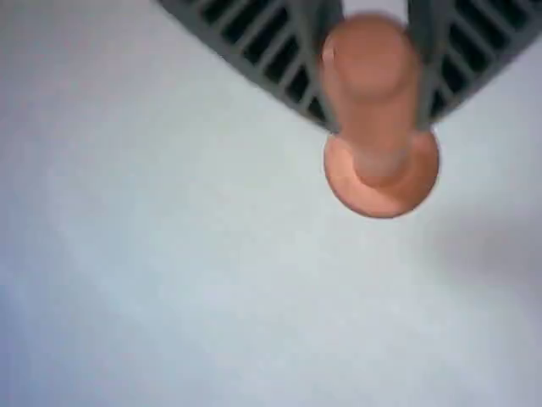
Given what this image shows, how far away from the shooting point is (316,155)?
0.638 ft

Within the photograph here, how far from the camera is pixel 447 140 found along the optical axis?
0.194m

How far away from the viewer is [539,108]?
188 millimetres

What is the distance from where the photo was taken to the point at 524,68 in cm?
18.0
